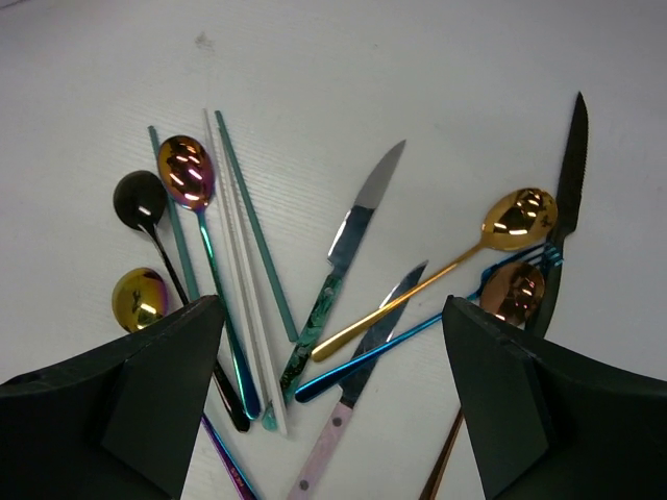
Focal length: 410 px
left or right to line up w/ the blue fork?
Right
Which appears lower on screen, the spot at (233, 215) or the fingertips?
The fingertips
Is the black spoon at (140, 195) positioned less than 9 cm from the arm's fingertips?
No
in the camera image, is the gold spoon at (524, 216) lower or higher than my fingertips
Higher
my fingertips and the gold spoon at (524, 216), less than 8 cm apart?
No
